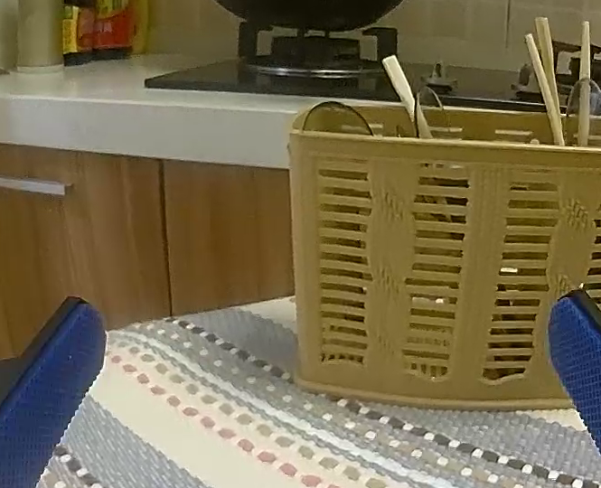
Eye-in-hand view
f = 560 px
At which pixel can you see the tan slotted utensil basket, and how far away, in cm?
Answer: (x=478, y=263), 24.6 centimetres
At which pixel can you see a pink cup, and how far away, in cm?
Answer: Not in the image.
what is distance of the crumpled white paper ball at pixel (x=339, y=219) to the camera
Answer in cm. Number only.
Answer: Not in frame.
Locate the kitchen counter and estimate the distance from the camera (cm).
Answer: (x=112, y=109), 48.0 centimetres
